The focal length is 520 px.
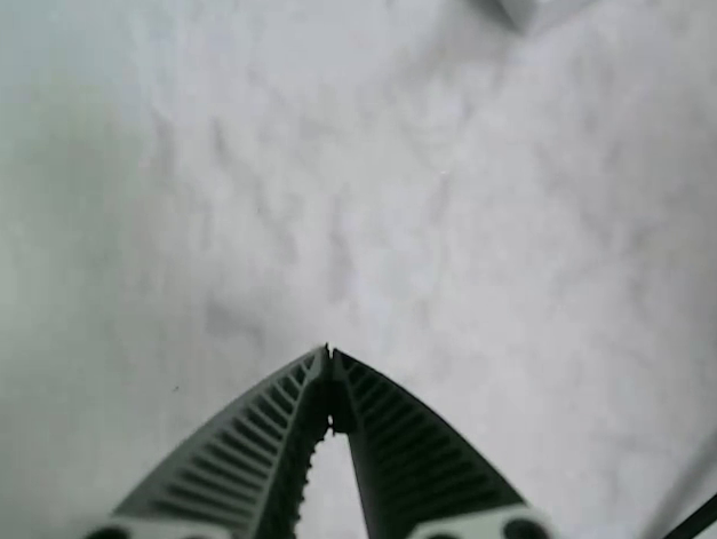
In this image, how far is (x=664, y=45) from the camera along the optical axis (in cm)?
14.3

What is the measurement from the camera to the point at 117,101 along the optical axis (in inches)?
6.18

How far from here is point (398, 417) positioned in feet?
0.332

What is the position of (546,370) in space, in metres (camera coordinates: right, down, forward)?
(0.051, 0.028, 0.144)

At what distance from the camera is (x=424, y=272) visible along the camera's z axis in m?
0.148

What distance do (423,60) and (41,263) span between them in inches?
5.11

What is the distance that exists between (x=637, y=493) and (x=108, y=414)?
0.151 metres

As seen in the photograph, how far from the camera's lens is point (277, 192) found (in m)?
0.152

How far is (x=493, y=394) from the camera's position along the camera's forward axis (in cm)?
14.6

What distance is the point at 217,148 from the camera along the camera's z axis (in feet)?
0.505

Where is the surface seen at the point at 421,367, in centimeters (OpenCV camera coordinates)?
(1.8, 2.8, 14.7)

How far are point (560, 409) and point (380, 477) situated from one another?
7.5 cm

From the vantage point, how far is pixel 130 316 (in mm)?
156

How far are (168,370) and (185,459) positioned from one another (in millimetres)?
72

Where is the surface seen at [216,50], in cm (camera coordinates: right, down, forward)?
(-4.2, -6.5, 15.4)

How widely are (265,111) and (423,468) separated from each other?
10.9cm

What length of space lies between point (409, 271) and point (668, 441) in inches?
3.23

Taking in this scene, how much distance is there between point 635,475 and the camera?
14.2 centimetres
